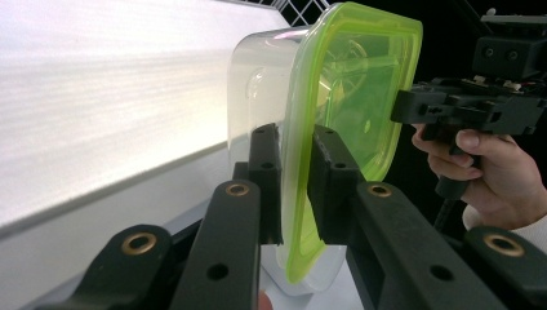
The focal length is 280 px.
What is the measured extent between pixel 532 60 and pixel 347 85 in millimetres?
147

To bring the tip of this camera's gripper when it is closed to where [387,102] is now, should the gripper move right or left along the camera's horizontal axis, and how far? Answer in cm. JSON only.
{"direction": "right", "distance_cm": 7.7}

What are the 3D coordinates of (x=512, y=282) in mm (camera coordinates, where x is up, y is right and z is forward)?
(-23, 44, 51)

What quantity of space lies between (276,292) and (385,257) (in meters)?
0.37

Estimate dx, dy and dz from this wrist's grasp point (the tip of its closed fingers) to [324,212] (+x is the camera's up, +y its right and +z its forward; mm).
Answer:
(-16, 6, -23)

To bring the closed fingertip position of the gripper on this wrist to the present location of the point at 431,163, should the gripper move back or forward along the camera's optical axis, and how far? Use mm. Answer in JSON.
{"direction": "forward", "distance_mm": 152}

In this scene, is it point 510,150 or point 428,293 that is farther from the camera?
point 510,150

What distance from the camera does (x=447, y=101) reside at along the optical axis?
0.671 feet

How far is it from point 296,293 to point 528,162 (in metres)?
0.30

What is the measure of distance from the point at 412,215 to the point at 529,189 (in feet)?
0.80

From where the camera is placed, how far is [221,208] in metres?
0.07

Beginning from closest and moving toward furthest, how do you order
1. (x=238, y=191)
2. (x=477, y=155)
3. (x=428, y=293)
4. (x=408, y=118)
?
(x=428, y=293) < (x=238, y=191) < (x=408, y=118) < (x=477, y=155)

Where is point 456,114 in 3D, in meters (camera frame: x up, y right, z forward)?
(0.030, 0.132, 0.201)

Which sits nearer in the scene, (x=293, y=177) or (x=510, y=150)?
(x=293, y=177)

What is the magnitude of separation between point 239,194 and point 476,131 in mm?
209

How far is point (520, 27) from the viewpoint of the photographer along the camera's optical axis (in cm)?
21.9

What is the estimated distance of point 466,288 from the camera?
47 millimetres

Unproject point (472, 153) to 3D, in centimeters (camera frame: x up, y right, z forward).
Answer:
(0.2, 15.1, 21.1)

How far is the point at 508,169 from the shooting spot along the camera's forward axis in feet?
0.73

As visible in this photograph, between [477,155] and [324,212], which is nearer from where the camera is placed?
[324,212]

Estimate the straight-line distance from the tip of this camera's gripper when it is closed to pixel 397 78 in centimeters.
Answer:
13.9

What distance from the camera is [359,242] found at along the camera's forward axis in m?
0.08

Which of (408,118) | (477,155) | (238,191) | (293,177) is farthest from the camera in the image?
(477,155)

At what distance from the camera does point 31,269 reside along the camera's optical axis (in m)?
0.24

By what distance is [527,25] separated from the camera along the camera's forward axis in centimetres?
21.2

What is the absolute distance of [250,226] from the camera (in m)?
0.06

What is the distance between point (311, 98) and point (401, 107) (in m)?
0.13
